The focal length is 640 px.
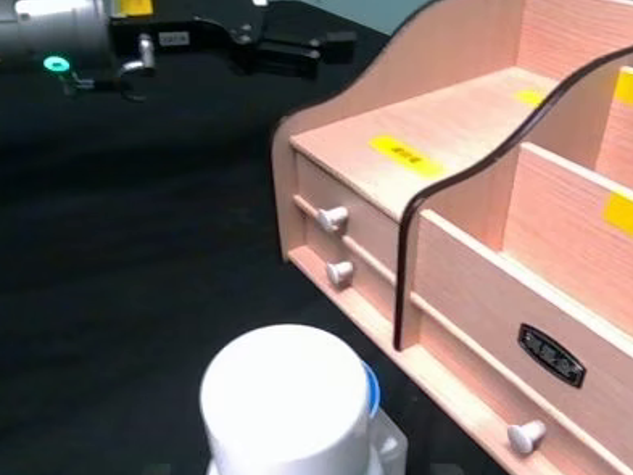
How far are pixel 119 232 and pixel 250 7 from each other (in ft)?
0.564

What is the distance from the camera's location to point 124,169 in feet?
1.676

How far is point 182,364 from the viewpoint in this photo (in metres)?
0.329

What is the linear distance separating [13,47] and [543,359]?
13.01 inches

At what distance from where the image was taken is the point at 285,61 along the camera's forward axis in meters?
0.391

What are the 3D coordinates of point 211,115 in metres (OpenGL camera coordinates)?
(-0.097, 0.112, -0.589)

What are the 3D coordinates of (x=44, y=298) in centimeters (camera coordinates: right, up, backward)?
(-16.8, -3.8, -37.9)

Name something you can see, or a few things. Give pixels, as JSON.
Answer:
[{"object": "bottle", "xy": [284, 461]}]

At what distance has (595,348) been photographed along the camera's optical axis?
0.711ft

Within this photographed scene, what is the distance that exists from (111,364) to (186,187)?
18.5cm

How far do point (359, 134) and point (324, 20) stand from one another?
1.642 ft

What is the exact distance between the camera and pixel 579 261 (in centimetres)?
28.6

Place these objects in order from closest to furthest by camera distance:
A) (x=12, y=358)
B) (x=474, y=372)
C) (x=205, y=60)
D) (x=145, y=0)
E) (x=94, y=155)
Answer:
(x=474, y=372), (x=12, y=358), (x=145, y=0), (x=94, y=155), (x=205, y=60)

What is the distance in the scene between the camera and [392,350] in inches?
12.86

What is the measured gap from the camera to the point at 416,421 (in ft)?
0.971

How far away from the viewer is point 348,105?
14.57 inches

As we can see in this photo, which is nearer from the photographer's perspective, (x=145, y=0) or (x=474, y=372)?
(x=474, y=372)

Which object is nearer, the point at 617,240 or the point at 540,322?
the point at 540,322
